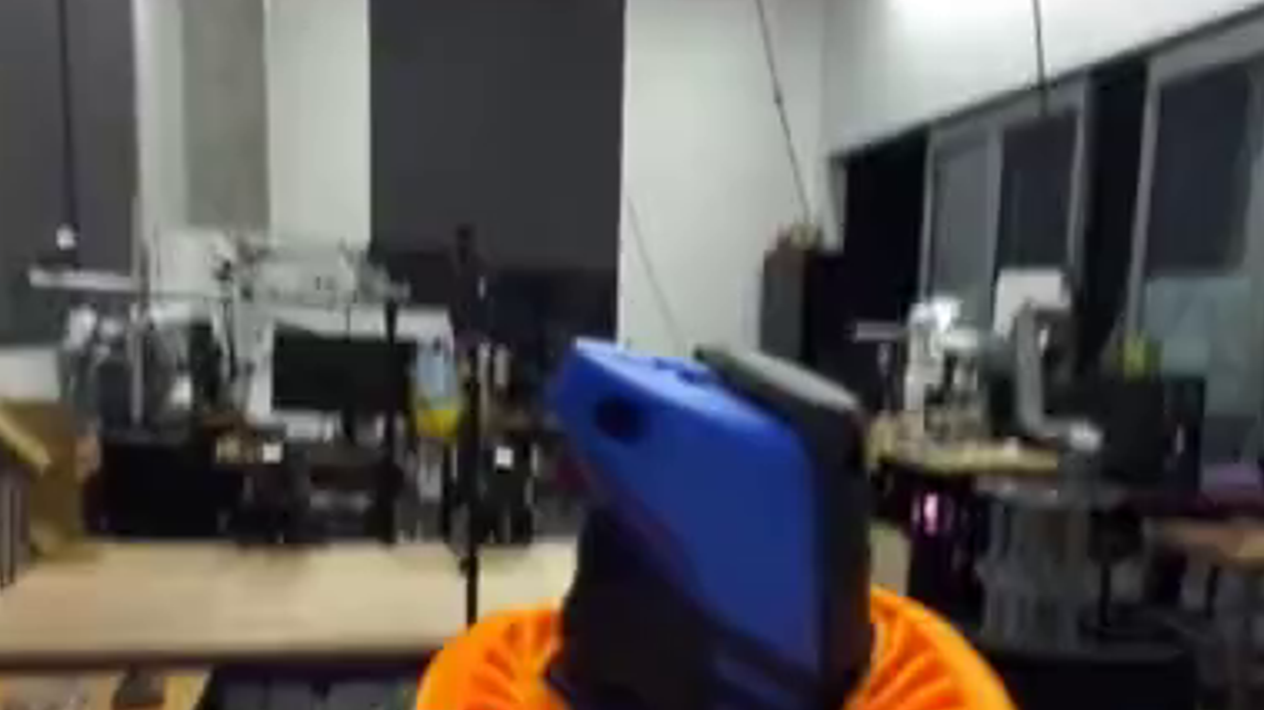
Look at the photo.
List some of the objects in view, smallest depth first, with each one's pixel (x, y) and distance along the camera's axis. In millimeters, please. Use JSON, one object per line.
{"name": "cardboard box", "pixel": [55, 495], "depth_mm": 3114}
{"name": "black computer monitor", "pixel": [1148, 425], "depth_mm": 3825}
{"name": "black computer monitor", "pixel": [351, 375], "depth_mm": 4987}

